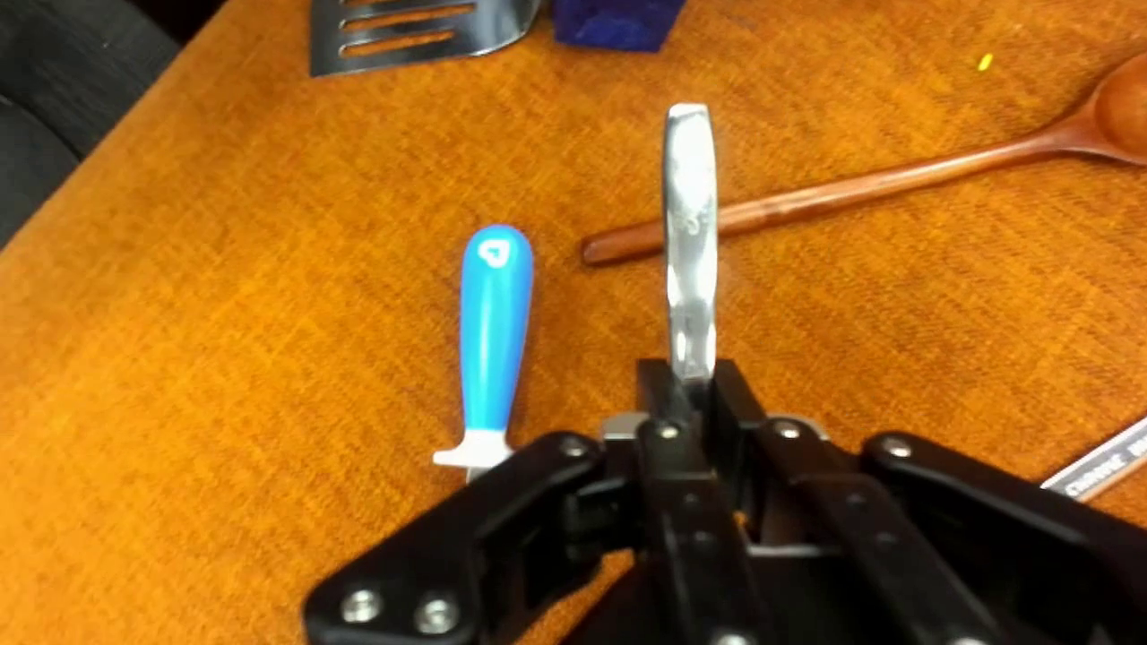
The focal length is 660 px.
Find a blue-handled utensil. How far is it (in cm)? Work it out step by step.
Location: (495, 331)
Endpoints: (459, 348), (523, 358)
Size in pixels = sqrt((523 - 459)^2 + (358 - 348)^2) = 65 px
Physical size ≈ 2.1 cm
Distance from the camera = focal length * physical size / size in pixels = 660 * 2.1 / 65 = 21.3 cm
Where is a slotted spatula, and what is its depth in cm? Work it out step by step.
Location: (420, 32)
Endpoints: (310, 38), (521, 38)
Size in pixels = 521 - 310 = 211 px
Physical size ≈ 8.4 cm
Distance from the camera = focal length * physical size / size in pixels = 660 * 8.4 / 211 = 26.3 cm
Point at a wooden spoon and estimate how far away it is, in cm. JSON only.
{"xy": [843, 193], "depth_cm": 21.9}
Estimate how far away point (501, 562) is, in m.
0.10
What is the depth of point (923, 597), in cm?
7.7
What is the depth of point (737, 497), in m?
0.14
